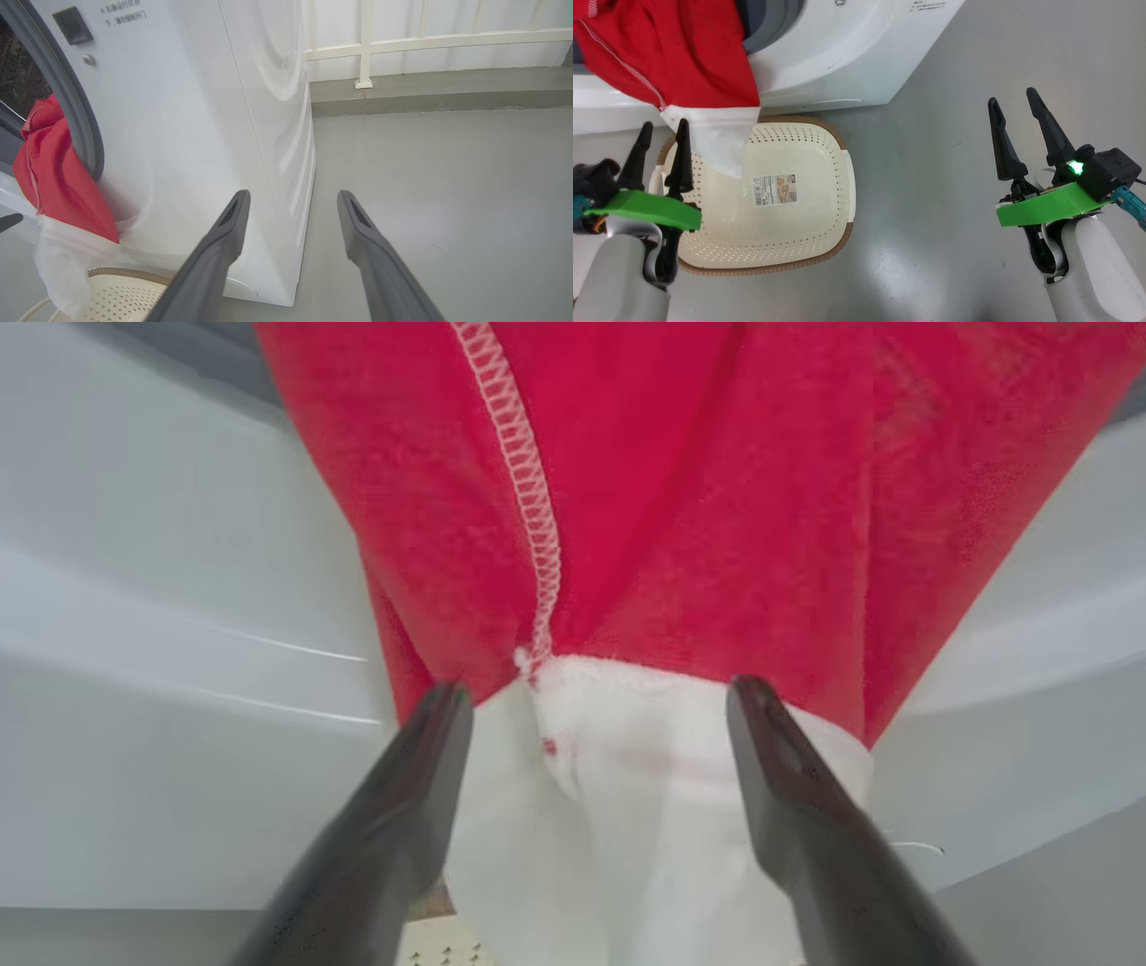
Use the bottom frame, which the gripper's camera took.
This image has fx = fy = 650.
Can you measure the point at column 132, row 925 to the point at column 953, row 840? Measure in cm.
Close to 41.5 cm.
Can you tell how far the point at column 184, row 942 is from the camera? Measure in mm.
The point at column 184, row 942 sits about 363 mm away.
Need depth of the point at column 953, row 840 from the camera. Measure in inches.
It's about 11.2 in away.
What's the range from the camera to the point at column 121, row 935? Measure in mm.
361 mm or so.
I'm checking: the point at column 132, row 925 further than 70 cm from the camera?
Nope.
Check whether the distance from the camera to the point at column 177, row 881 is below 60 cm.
Yep.
